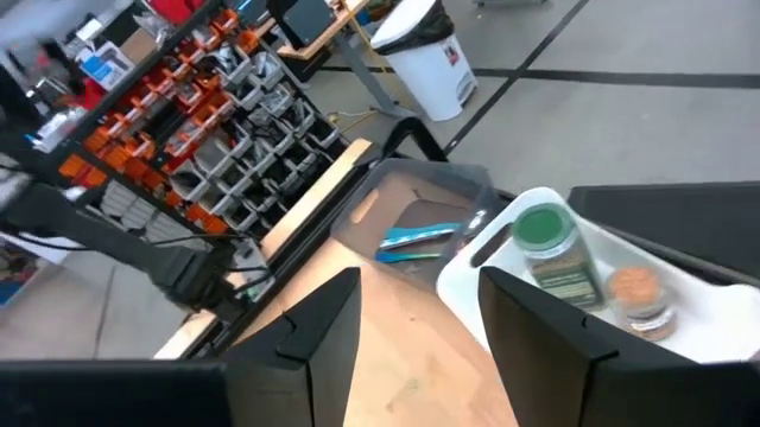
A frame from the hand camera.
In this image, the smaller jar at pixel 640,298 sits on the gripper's right.
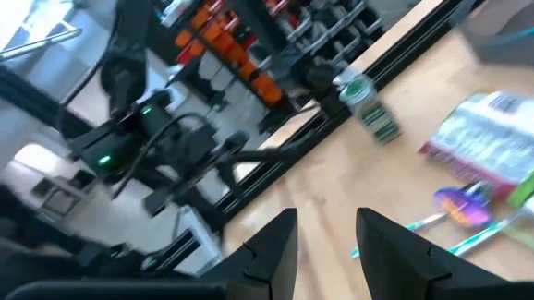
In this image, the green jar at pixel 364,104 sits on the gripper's right.
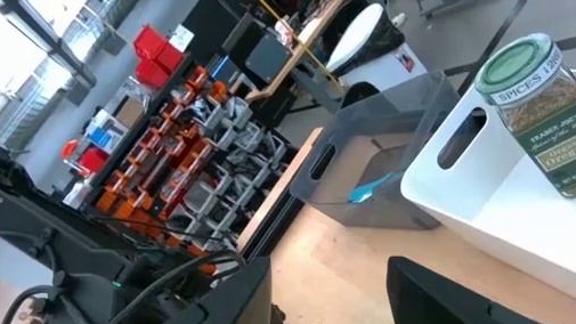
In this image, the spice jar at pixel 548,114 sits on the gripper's right.
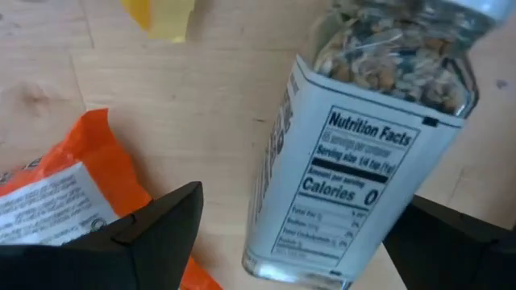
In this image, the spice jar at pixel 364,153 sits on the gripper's right.
